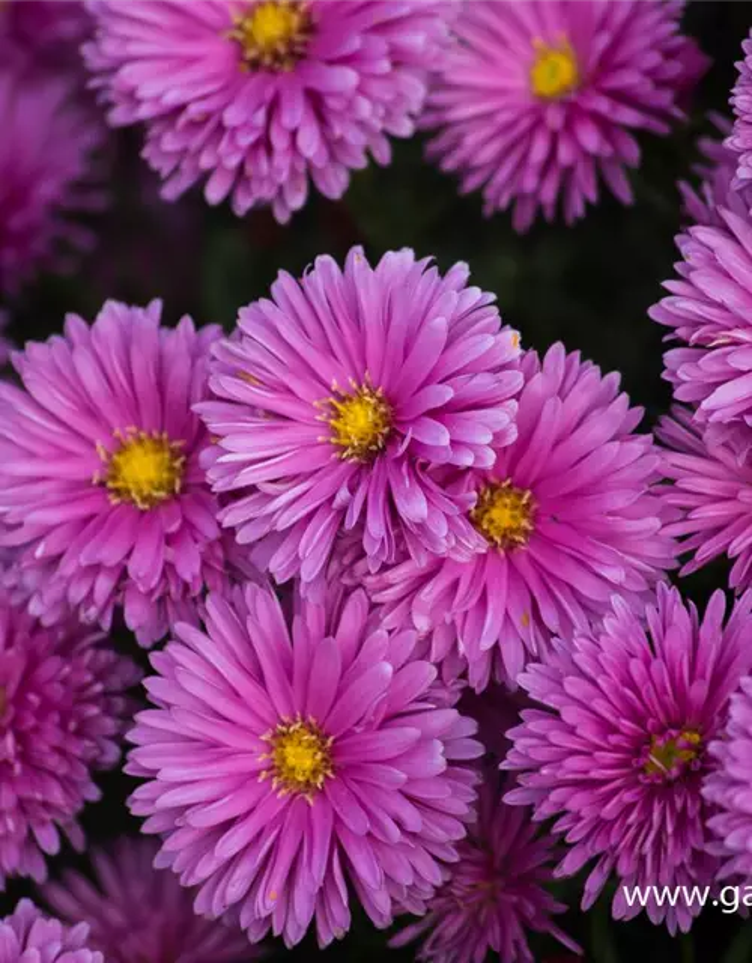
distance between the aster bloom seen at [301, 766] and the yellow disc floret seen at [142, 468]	1.4 inches
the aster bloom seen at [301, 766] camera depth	8.0 inches
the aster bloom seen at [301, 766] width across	1.4 inches
